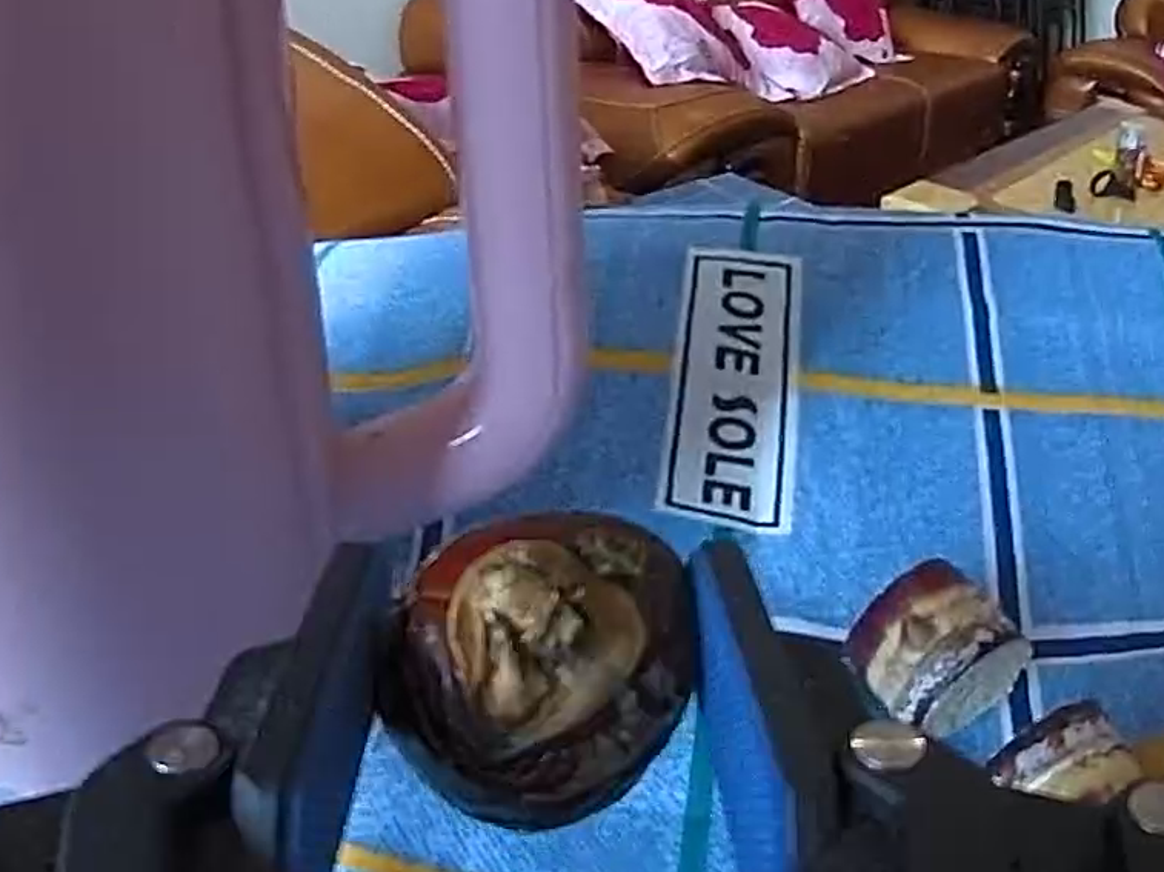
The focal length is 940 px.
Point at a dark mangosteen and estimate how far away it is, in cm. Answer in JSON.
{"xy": [540, 672], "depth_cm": 9.7}
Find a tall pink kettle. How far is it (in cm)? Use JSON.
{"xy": [25, 265], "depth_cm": 12.2}
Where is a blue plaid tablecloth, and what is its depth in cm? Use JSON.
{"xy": [1024, 388], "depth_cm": 25.3}
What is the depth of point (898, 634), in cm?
18.2
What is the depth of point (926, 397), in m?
0.255
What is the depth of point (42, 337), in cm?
12.7
